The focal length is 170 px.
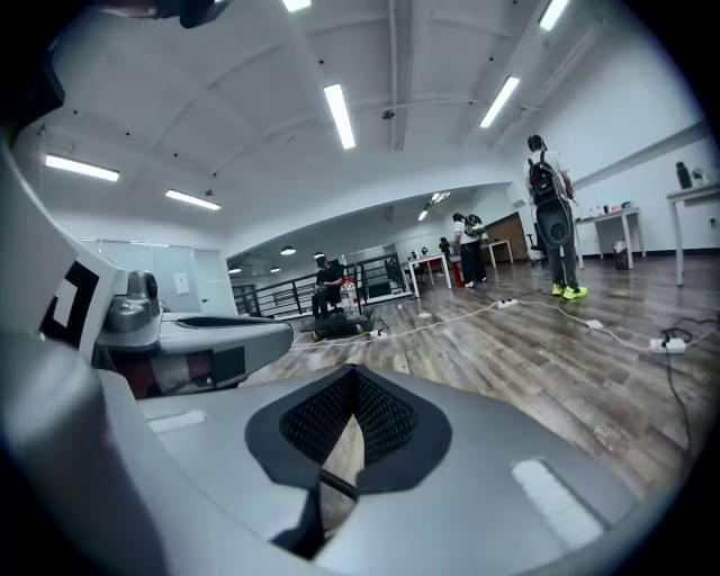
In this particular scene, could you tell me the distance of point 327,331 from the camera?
7.655ft

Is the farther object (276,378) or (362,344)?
(362,344)

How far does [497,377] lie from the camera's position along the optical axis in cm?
67.3

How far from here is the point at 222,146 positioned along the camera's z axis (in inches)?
85.69

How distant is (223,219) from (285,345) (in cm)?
573.8

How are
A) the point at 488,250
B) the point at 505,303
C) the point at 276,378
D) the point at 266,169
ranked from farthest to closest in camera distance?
1. the point at 488,250
2. the point at 266,169
3. the point at 505,303
4. the point at 276,378

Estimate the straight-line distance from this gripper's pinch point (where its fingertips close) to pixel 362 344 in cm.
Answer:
163.8

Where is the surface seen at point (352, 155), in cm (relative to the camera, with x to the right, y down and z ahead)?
(-12.2, -298.7, 345.6)

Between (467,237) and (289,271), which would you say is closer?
(467,237)

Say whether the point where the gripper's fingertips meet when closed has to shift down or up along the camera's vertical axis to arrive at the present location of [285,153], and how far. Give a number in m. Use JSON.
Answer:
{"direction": "up", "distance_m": 2.849}

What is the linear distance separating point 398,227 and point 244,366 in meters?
6.05

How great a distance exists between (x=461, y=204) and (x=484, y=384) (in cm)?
637.7

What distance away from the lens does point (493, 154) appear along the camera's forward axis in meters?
2.94

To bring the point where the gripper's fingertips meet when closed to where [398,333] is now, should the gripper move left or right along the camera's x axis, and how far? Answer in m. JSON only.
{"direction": "right", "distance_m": 0.428}

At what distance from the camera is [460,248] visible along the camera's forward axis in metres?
2.89

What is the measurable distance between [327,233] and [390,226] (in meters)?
2.20

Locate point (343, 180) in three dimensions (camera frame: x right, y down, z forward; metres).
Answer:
(-0.326, -2.353, 3.561)

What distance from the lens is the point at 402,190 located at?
11.254 feet

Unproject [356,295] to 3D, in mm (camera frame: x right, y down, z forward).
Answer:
(-22, 144, 2009)

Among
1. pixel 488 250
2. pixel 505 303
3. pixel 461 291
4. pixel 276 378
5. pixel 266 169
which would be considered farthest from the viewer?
pixel 488 250

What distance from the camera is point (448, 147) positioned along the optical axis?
3.14m

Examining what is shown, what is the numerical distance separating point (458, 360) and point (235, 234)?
5425 millimetres

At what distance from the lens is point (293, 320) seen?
386.8 centimetres

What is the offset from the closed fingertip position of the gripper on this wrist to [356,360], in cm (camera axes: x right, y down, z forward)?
(-0.9, 58.7, 123.0)

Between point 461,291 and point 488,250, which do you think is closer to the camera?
point 461,291

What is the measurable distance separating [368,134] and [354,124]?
0.41 metres

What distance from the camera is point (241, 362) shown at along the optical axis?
0.294ft
